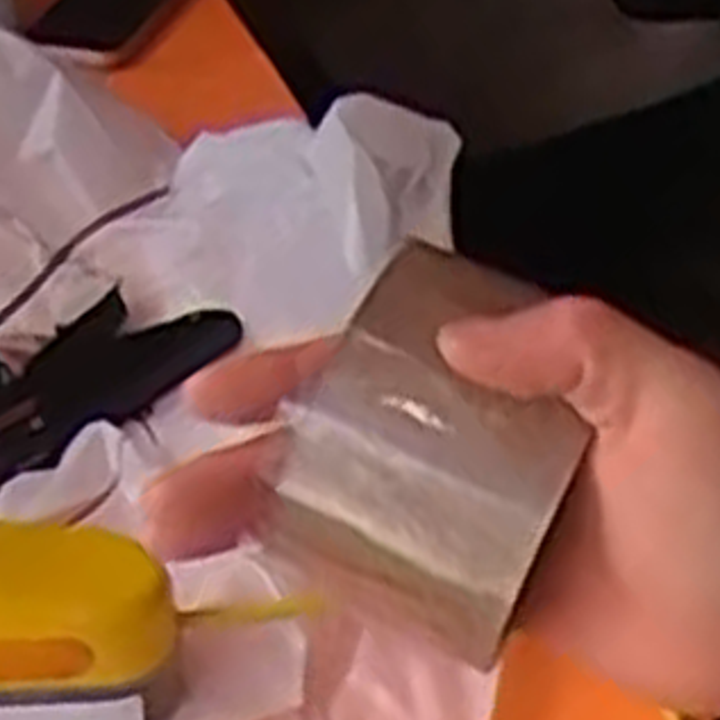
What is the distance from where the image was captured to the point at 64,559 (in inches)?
24.90

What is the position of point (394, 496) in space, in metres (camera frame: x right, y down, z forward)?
(0.008, 0.031, 0.395)

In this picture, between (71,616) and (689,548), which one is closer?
(689,548)

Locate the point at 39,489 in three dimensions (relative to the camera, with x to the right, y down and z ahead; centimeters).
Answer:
(-13.8, 5.6, 73.7)

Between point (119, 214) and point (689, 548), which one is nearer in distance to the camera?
point (689, 548)

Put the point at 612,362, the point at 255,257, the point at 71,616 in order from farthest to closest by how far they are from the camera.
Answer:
the point at 255,257, the point at 71,616, the point at 612,362

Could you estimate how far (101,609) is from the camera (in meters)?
0.63

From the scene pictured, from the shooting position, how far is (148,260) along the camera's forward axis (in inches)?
35.59

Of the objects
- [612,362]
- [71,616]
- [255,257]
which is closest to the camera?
[612,362]

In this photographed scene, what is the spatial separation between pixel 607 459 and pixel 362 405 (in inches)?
2.19

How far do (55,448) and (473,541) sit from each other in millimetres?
415

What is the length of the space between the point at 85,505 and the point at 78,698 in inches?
4.88

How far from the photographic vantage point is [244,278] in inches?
33.94

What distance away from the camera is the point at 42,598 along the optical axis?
620 millimetres

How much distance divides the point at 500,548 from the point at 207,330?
1.577 ft

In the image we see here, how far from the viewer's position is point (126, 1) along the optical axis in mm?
1197

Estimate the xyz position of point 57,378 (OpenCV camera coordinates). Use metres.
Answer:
(-0.144, 0.009, 0.819)

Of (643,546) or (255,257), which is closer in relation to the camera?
(643,546)

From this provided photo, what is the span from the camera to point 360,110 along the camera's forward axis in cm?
84.1

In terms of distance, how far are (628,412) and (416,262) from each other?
0.224ft

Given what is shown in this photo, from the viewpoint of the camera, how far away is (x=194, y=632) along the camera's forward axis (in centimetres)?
66.7

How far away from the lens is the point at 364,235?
80.0 centimetres

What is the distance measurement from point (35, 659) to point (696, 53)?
4.570ft
